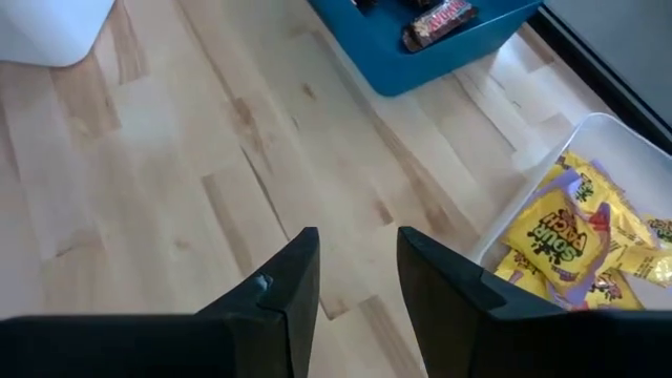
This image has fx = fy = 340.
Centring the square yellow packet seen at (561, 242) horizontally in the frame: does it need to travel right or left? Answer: left
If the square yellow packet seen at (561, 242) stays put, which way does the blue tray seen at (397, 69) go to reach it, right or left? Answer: right
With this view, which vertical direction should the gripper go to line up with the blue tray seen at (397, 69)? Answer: up
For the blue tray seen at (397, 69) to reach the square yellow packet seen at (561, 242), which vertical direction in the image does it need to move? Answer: down
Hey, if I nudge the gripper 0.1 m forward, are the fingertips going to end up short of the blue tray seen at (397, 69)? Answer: yes
